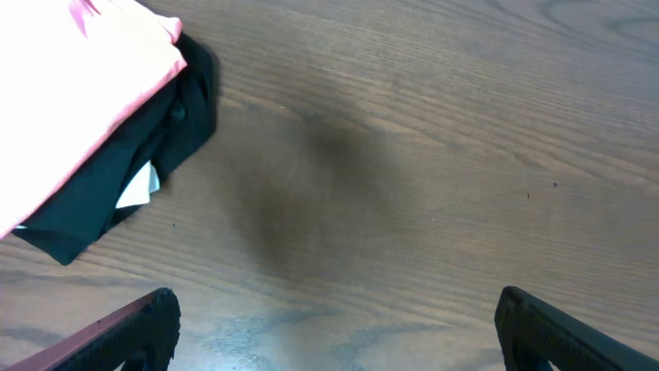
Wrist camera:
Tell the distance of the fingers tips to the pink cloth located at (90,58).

22.8 centimetres

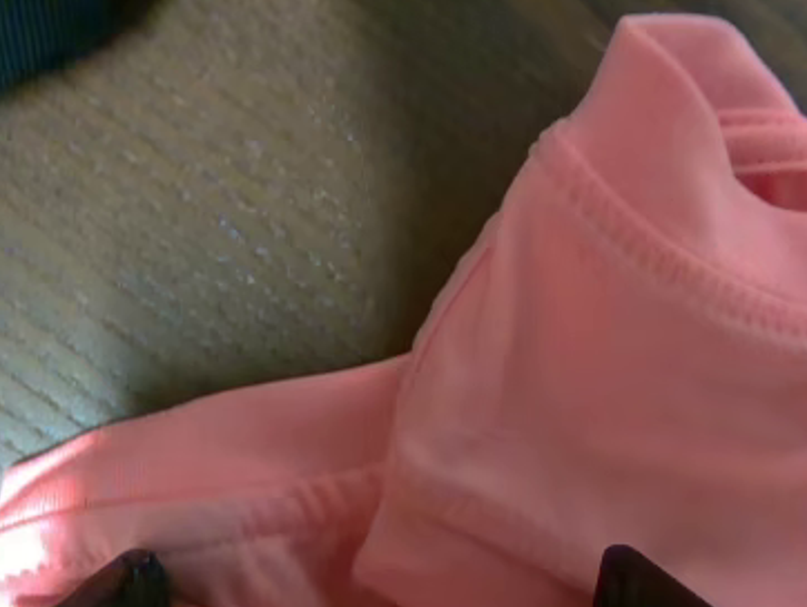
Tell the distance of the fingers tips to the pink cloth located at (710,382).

5.4 centimetres

